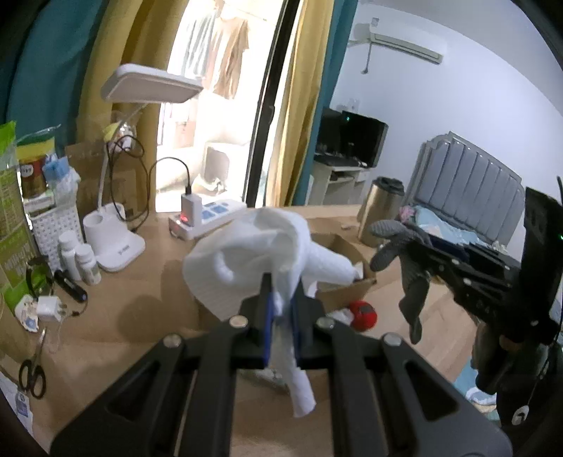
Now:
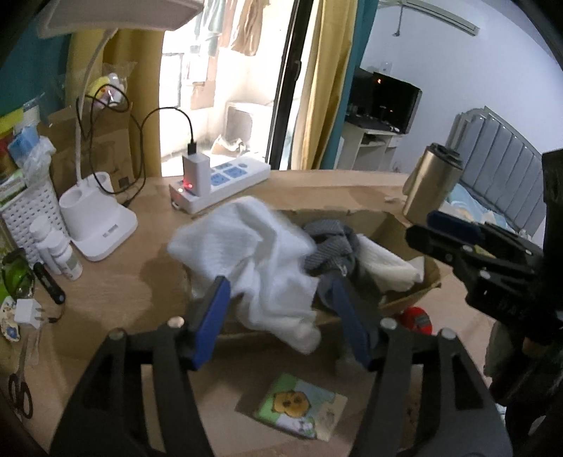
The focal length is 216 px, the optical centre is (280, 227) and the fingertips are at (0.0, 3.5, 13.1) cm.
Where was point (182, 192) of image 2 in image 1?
[180, 224]
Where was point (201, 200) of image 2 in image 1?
[194, 230]
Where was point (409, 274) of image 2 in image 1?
[350, 272]
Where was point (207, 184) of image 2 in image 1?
[199, 218]
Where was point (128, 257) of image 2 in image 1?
[139, 270]
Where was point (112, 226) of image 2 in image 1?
[125, 246]
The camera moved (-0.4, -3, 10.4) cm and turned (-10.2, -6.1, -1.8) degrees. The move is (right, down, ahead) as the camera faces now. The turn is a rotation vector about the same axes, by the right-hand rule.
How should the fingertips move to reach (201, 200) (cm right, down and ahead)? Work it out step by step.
Match in image 1: (194, 230)
Lens distortion: small
Corrected for the turn = (194, 230) rotated by (10.2, 6.1, 1.8) degrees = (219, 189)
Shift in x = 219 - 201 = 18 px
Pixels from centre = 219 - 280 = -61 px
Depth = (focal length · move right - pixels from centre · move ahead) / shift = (216 · (-0.4) - (-61) · 10.4) / 18 = (-86.4 - (-634.4)) / 18 = 548 / 18 = 30.4 cm
Right of the camera ≈ -11.7 cm
Down from the camera ≈ -3.9 cm
Offset = (right, down, depth) - fingertips = (-11.7, -3.9, 30.4) - (0.0, 3.5, 13.1) = (-11.7, -7.4, 17.3) cm
Is that point where the fingertips would close? no
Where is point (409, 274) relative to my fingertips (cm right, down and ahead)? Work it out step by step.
Match in image 1: (350, 272)
Lens distortion: too large to triangulate
Depth ≈ 19.5 cm
Right of the camera ≈ 13.7 cm
Down from the camera ≈ 5.0 cm
Offset = (right, down, depth) - fingertips = (13.7, 5.0, 19.5) - (0.0, 3.5, 13.1) = (13.7, 1.5, 6.4) cm
Is that point where the fingertips would close? no
